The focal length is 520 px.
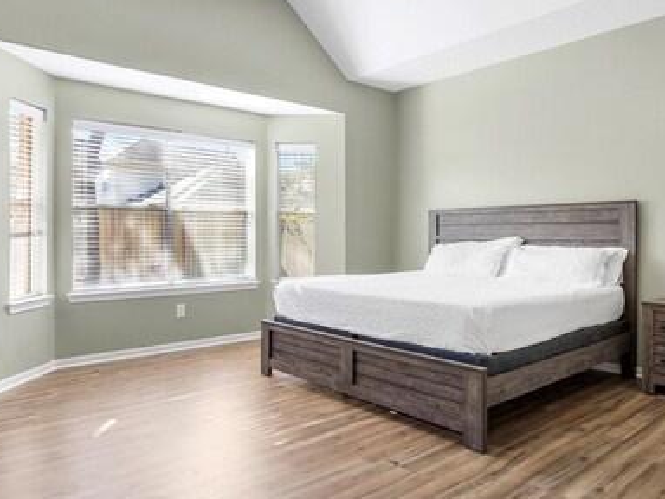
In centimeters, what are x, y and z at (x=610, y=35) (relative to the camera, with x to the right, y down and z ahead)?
(222, -171, 412)

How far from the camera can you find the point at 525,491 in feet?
7.45

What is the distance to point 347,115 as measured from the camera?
17.9ft

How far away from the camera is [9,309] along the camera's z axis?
3793 millimetres

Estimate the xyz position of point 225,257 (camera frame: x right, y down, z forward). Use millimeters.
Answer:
(-1119, 82, 5454)

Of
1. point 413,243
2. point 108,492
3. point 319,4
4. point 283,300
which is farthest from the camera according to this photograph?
point 413,243

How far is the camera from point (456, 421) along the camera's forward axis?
2769 mm

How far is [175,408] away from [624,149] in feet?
12.6

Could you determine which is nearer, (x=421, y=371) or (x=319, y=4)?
(x=421, y=371)

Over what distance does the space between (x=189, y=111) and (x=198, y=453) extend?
3.46 m

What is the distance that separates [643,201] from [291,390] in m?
3.02

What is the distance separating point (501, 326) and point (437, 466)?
2.70 ft

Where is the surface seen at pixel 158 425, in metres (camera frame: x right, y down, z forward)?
(-1.02, 1.03, 3.06)

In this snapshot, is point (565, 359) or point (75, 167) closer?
point (565, 359)

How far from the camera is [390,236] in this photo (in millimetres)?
5934

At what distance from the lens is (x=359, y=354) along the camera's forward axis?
3.33m

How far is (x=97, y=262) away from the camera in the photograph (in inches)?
183

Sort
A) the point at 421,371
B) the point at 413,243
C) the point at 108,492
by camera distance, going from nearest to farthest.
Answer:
the point at 108,492 < the point at 421,371 < the point at 413,243

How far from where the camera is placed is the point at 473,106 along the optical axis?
16.8 feet

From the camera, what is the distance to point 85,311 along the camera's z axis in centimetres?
448

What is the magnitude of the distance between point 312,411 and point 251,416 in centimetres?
38

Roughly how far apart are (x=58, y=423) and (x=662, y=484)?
3197 millimetres

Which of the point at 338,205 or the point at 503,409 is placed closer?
the point at 503,409
